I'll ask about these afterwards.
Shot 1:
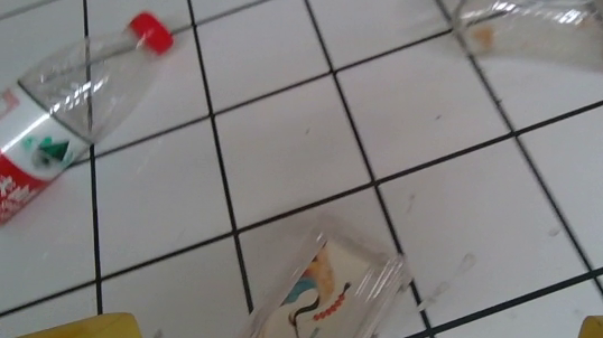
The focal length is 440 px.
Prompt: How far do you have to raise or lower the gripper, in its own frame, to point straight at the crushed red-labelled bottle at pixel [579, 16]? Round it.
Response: 3 cm up

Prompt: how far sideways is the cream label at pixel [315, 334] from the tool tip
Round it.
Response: 2 cm left

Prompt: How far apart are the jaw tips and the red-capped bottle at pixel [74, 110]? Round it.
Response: 30 cm

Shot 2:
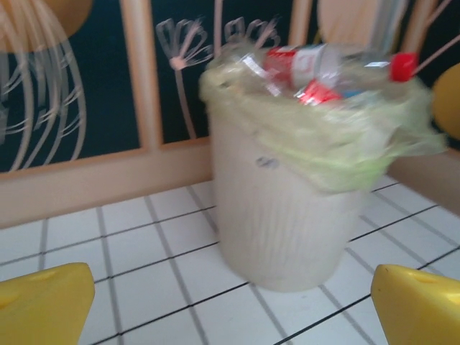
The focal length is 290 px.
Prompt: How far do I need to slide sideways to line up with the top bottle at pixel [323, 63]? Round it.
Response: 12 cm right

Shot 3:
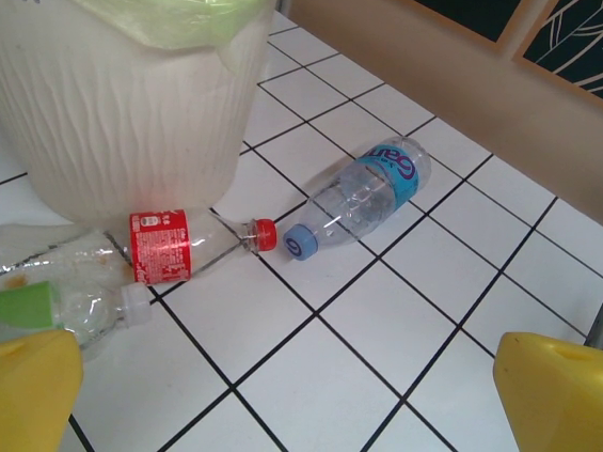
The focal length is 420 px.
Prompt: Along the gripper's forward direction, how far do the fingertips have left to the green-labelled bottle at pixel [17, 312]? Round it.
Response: 15 cm

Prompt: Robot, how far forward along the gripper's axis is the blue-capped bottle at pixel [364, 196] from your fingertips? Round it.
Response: 31 cm

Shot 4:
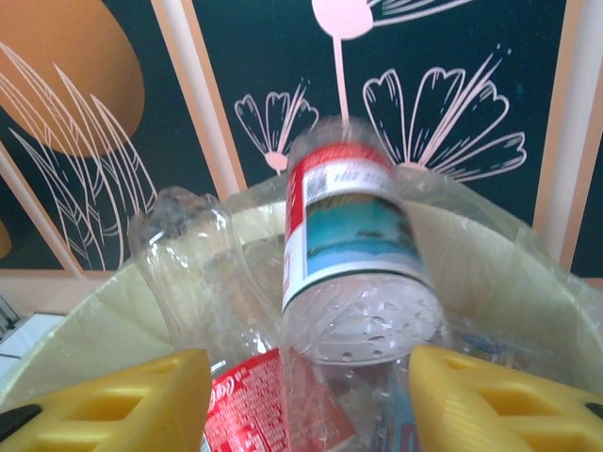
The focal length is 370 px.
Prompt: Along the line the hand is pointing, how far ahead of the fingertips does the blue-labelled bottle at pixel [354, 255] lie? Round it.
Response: 5 cm

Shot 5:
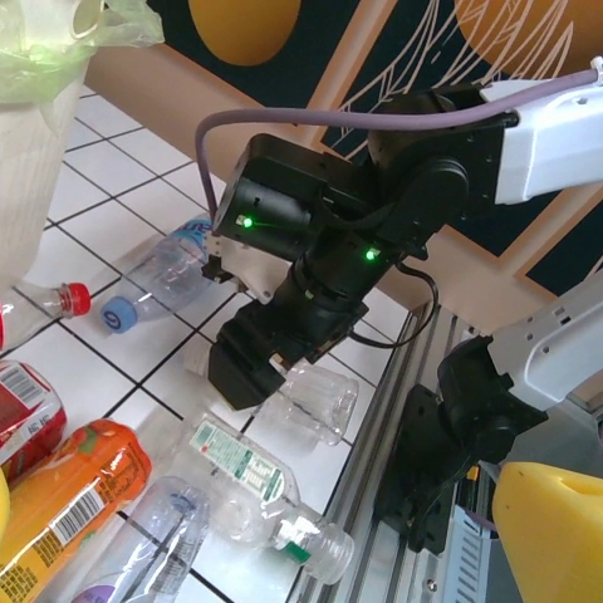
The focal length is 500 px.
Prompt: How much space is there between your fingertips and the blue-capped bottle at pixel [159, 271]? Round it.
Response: 40 cm

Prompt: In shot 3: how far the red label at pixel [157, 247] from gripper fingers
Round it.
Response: 26 cm

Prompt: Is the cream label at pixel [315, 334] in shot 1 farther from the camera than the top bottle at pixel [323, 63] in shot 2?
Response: no

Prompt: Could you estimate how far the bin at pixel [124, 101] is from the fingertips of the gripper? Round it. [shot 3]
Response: 24 cm

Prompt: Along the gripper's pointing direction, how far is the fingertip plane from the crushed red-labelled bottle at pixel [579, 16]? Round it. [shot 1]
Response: 28 cm

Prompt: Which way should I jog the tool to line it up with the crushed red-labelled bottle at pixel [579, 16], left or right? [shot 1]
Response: right

